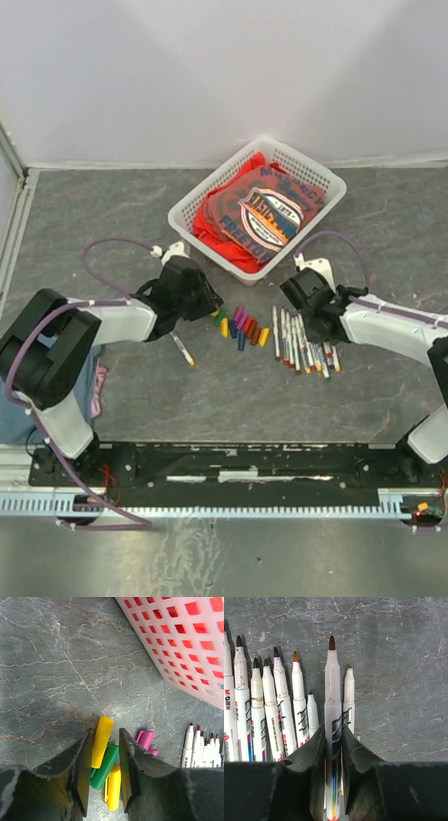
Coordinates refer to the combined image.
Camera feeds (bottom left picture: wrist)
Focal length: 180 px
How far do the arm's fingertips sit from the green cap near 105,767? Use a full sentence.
The green cap near 105,767 sits 3 centimeters from the gripper's fingertips.
